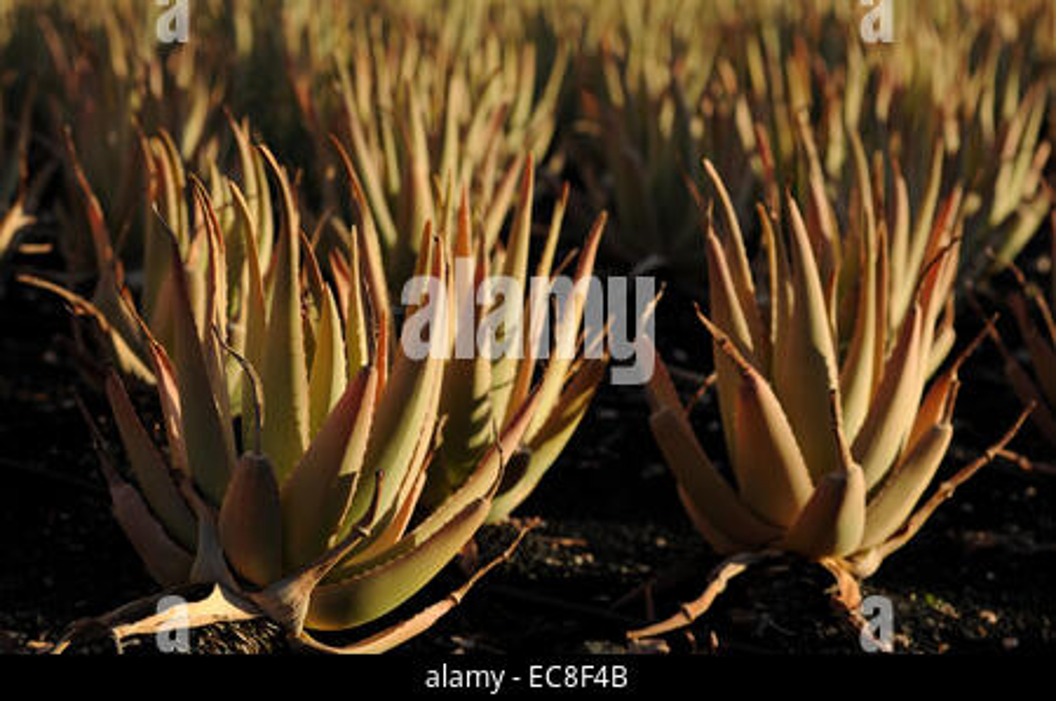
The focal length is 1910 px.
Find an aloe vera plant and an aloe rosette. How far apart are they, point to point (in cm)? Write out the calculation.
Aloe vera plant: pixel (334, 413), depth ~ 201.9 cm
Aloe rosette: pixel (820, 390), depth ~ 225.3 cm
Gap across the image ~ 54.9 cm
Depth gap = 225.3 - 201.9 = 23.4 cm
Straight-line distance = sqrt(gap across the image**2 + depth gap**2) = sqrt(54.9**2 + 23.4**2) = 59.7 cm
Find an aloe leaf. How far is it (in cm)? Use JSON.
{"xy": [252, 521], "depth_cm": 203.3}
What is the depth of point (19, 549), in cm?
248.1
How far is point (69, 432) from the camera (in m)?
2.848
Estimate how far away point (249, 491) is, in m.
2.014
